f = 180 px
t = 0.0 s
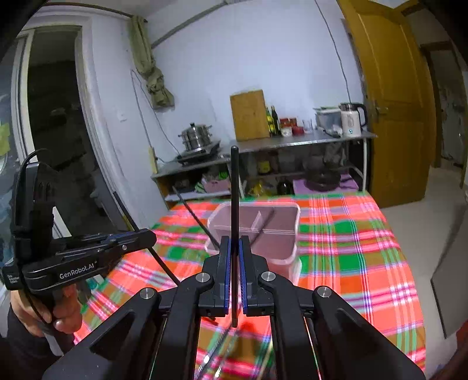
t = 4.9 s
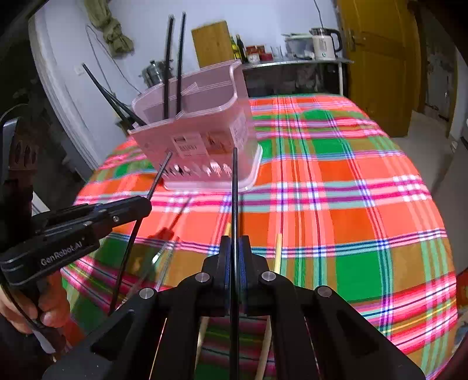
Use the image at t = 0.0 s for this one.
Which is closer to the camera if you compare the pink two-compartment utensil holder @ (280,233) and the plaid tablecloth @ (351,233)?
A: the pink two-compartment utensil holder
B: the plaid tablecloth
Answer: A
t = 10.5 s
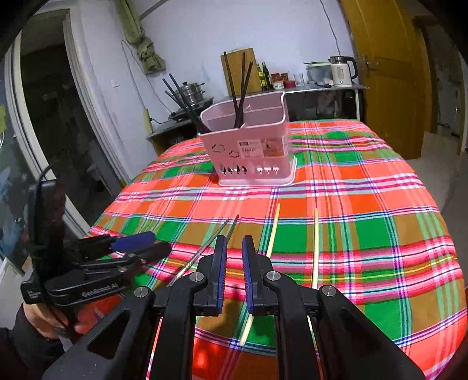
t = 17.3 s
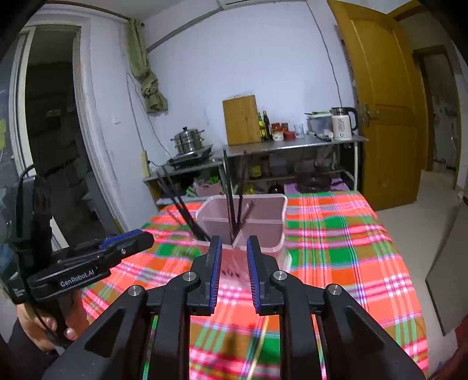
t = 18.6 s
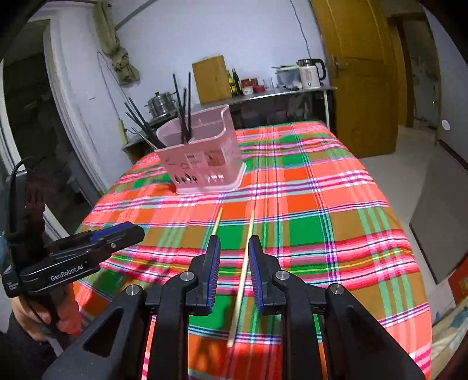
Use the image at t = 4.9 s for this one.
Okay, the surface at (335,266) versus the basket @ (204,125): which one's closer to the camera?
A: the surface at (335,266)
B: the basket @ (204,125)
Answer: A
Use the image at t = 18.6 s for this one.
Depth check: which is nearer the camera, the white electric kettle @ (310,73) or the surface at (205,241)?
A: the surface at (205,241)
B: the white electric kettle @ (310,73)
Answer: A
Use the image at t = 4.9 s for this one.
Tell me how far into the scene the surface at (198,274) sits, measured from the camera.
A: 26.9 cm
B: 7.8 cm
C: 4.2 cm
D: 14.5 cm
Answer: B
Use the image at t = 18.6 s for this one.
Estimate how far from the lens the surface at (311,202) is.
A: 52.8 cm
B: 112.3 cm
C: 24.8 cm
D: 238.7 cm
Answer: C
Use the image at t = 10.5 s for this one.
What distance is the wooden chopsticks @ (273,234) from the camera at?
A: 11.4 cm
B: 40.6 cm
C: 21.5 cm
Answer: C
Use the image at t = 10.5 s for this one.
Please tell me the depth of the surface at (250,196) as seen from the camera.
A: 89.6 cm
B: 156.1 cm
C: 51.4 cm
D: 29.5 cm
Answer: D
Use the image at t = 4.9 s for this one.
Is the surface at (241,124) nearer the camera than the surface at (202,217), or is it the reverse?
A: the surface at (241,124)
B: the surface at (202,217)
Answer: A
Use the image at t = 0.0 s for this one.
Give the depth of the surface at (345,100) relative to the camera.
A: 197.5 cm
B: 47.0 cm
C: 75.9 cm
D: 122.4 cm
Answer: D
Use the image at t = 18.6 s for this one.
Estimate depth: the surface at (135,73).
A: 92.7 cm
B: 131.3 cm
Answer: B
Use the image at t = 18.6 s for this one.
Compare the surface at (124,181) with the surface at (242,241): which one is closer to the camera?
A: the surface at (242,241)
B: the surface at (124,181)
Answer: A
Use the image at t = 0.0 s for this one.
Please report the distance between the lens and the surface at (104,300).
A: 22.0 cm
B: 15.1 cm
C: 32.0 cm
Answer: C
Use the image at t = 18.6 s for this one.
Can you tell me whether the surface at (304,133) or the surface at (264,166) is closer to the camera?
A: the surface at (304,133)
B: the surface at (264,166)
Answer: B
